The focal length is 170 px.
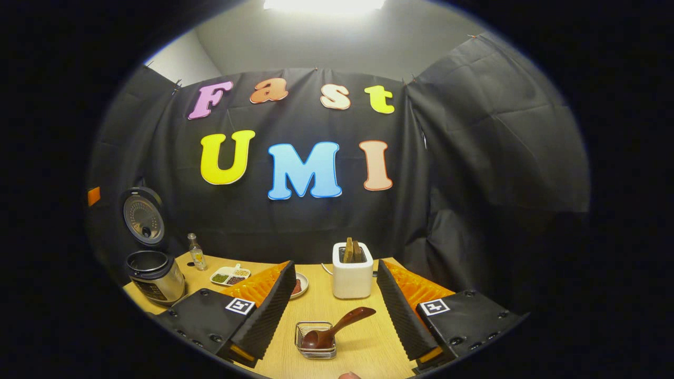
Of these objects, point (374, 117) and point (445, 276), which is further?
point (374, 117)

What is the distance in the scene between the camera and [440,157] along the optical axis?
0.78 m

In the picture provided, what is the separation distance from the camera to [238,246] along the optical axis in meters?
0.76

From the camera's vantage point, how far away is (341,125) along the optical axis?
88.8 cm

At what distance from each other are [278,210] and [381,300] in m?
0.65

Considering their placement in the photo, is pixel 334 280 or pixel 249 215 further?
pixel 249 215

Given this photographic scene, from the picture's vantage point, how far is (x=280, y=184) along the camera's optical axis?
0.81m

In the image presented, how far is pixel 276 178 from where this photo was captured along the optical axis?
2.629 ft

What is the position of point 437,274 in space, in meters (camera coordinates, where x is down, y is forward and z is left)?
(0.459, 0.644, -0.495)

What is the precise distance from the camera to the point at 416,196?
0.87 metres

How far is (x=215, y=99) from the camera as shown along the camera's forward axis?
2.430ft

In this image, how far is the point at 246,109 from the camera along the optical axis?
792mm

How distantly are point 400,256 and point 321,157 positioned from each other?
2.527ft

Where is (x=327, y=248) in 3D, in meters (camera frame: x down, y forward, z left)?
(0.324, 0.836, 0.057)

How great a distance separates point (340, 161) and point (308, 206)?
0.31m

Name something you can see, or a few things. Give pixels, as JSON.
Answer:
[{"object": "small wire-mesh chopstick holder", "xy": [319, 355]}, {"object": "brown wooden spoon", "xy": [337, 329]}, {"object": "pale wooden worktop", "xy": [363, 337]}]

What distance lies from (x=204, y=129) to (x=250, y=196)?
2.014 ft

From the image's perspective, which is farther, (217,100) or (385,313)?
(217,100)
